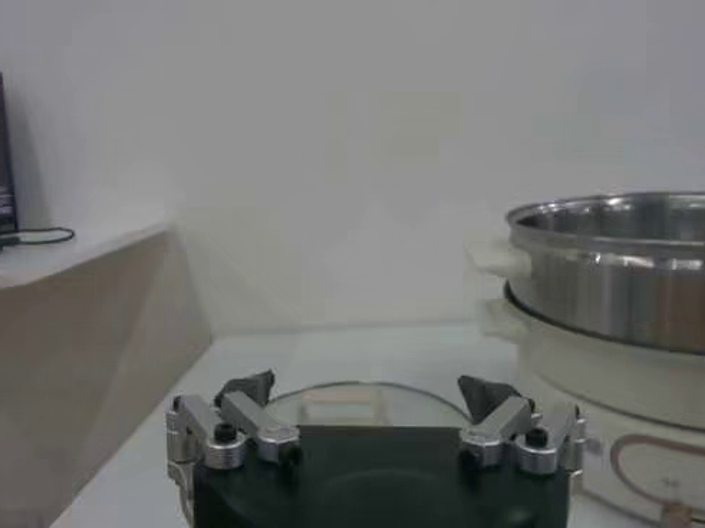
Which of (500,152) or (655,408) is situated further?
(500,152)

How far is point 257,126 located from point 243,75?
8.0 cm

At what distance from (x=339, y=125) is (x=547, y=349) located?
480mm

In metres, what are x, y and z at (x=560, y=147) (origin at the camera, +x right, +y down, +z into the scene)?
(0.308, -0.173, 0.698)

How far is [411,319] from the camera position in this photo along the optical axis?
2.577ft

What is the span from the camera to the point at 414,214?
74.9 centimetres

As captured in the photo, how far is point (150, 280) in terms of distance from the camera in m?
0.83

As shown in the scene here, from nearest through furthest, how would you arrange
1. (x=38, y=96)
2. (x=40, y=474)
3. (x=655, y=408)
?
1. (x=655, y=408)
2. (x=38, y=96)
3. (x=40, y=474)

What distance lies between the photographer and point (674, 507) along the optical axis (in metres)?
0.34

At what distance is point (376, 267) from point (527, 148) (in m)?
0.29

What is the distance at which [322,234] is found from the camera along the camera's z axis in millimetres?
773

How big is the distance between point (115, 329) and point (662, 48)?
3.204 feet

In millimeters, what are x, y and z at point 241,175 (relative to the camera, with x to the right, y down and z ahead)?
(-180, -143, 766)

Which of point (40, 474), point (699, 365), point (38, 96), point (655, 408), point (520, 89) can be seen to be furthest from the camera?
point (40, 474)

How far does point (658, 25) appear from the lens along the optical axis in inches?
25.27

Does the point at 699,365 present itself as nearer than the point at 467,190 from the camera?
Yes

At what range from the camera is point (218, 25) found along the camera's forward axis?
71.6 cm

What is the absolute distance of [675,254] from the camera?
29.8 cm

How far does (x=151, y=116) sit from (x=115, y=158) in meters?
0.10

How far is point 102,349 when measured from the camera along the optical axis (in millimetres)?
865

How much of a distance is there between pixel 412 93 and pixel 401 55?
5.7 centimetres

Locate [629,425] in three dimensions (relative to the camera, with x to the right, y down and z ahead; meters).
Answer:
(0.202, 0.118, 0.343)

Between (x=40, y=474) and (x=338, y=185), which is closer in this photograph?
(x=338, y=185)
